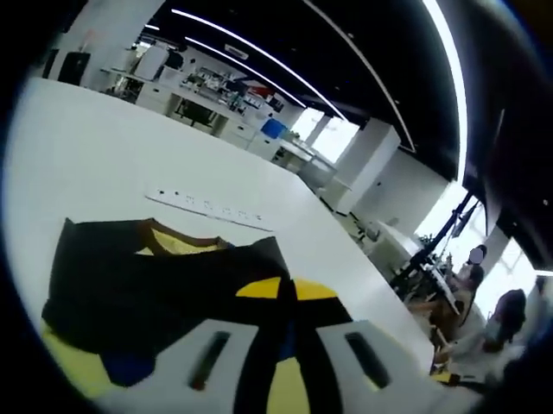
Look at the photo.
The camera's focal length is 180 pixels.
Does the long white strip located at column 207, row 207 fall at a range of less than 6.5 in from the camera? No
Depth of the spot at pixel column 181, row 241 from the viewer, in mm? About 231 mm
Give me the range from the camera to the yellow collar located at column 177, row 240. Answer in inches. About 8.9 in
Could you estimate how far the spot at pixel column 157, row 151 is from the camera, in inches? About 15.3 in
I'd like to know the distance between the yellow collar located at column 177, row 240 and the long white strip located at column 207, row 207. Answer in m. About 0.129 m
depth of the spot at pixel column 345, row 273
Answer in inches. About 17.7 in
